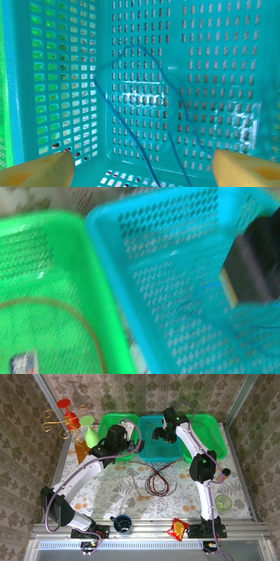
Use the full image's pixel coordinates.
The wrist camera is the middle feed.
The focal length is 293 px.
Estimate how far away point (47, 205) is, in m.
0.428
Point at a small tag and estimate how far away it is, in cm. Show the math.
Pixel: (25, 370)
Endpoints: (11, 373), (38, 371)
Size in the image = sqrt((38 - 11)^2 + (373 - 371)^2) = 27 px
Real size ≈ 3.5 cm
Distance = focal length * real size / size in the image = 293 * 3.5 / 27 = 38.0 cm
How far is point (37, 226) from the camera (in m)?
0.410
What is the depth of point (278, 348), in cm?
40.9
